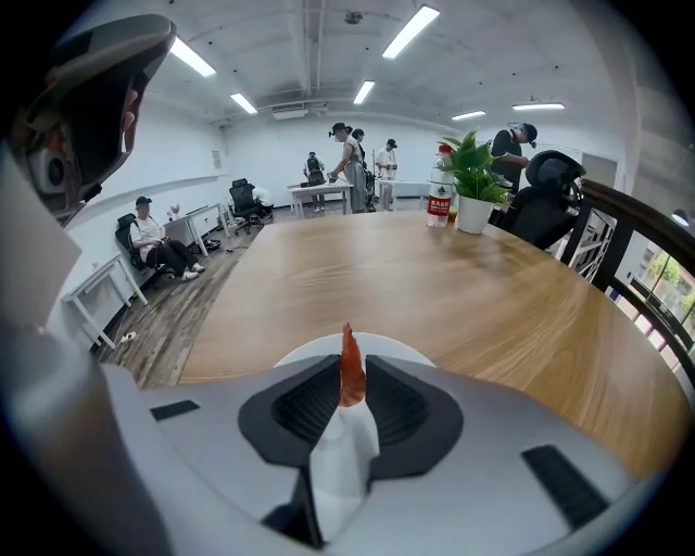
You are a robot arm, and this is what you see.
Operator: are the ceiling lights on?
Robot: yes, the ceiling lights are on.
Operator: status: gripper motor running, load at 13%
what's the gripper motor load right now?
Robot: the gripper motor load is 13%.
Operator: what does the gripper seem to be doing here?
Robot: holding a small orange-and-white item over a plate
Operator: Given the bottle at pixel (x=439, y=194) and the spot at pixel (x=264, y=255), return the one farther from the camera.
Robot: That's the bottle at pixel (x=439, y=194).
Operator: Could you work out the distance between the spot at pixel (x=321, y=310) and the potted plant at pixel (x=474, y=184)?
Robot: Looks like 22.1 inches.
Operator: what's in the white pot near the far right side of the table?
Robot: it's a green leafy plant.
